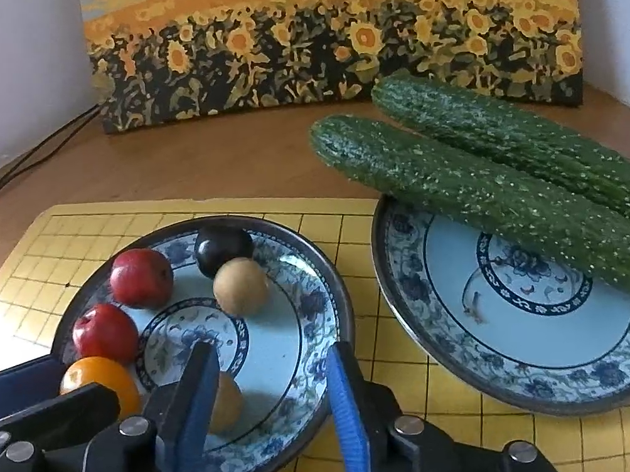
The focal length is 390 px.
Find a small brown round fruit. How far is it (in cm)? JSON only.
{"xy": [240, 281], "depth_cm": 16.7}
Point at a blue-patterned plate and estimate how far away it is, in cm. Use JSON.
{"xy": [272, 351], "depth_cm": 16.2}
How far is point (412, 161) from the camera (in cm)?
16.2
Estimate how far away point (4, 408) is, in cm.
11.7
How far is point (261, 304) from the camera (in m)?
0.175
